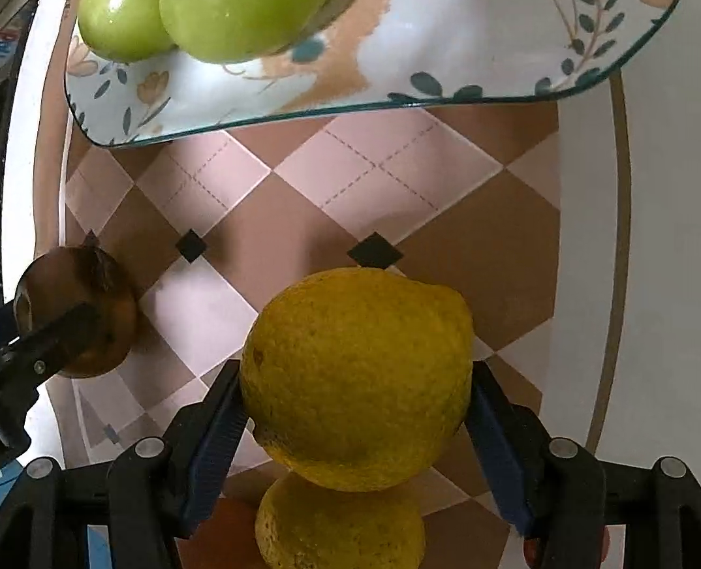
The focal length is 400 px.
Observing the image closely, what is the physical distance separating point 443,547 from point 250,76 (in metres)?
0.203

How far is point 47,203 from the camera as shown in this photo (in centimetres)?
21.2

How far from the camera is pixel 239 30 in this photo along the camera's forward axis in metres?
0.099

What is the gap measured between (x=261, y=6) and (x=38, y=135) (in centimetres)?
23.8

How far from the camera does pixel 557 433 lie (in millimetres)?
120

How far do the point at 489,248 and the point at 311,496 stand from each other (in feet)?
0.312

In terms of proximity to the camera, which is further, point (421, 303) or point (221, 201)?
point (221, 201)

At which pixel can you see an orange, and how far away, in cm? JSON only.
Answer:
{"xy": [226, 551], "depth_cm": 13.4}

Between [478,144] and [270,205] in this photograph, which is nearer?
[478,144]

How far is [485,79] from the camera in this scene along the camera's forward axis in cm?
9.6

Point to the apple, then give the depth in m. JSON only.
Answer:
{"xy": [76, 277], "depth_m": 0.152}

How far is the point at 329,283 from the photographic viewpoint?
0.095 meters

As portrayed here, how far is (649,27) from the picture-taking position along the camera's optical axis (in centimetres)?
6.9

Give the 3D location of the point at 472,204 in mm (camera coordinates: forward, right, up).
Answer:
(122, 39, 25)

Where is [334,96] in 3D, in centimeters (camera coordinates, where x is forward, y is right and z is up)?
(11.0, -0.5, 5.5)

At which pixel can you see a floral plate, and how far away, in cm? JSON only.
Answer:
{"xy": [487, 15], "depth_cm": 10.3}

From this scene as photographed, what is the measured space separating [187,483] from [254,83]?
0.424 ft

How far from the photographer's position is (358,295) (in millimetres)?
90

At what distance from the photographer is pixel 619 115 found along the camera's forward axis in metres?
0.100

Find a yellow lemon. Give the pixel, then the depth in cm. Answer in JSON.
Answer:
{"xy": [357, 342], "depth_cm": 8.5}

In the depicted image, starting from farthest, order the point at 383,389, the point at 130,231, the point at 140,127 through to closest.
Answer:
the point at 130,231 → the point at 140,127 → the point at 383,389
